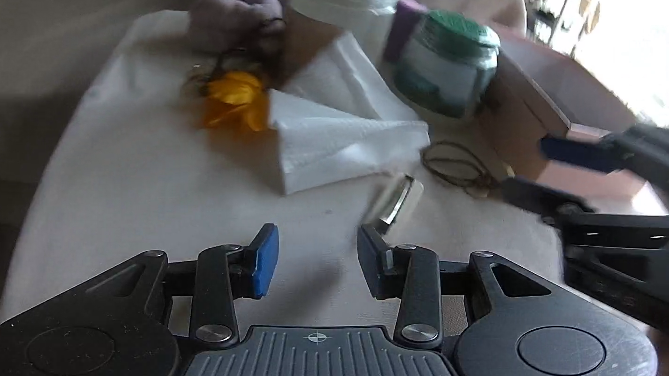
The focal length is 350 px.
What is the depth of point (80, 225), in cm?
14.7
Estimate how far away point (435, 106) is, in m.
0.258
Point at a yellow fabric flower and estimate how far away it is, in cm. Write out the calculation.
Pixel: (238, 96)
Opposite edges: (235, 121), (239, 71)
Span in the image = √((239 − 235)² + (121 − 71)²) = 50 px
Physical span ≈ 3.4 cm
Depth = focal length × physical span ÷ span in the image = 350 × 3.4 ÷ 50 = 23.8 cm
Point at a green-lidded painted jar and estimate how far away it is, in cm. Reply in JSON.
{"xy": [445, 67], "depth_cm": 24.3}
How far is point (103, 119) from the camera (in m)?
0.209
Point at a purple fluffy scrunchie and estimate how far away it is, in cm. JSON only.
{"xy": [225, 12], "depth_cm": 28.4}
